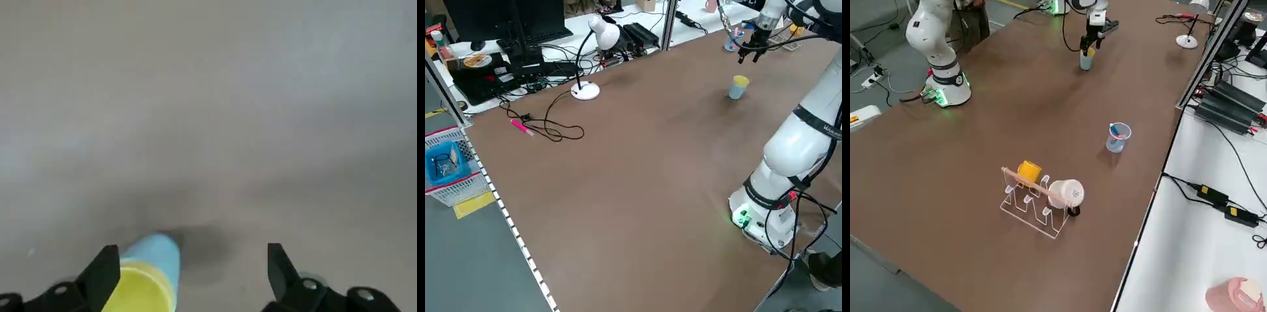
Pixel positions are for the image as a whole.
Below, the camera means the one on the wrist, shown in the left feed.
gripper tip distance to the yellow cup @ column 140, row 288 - 10 centimeters
